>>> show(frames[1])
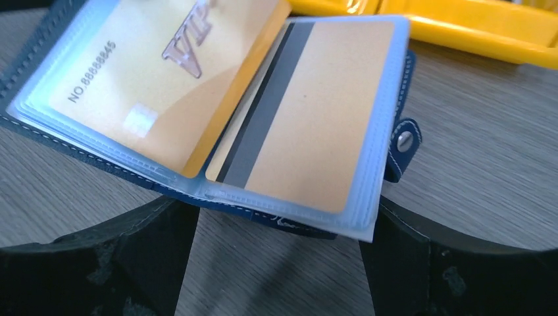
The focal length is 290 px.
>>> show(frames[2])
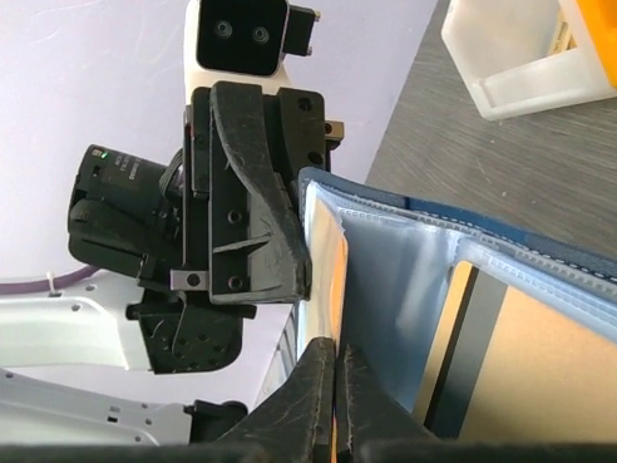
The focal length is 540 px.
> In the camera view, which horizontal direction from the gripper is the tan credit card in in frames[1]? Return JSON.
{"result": "left"}
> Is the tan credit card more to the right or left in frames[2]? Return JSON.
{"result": "right"}
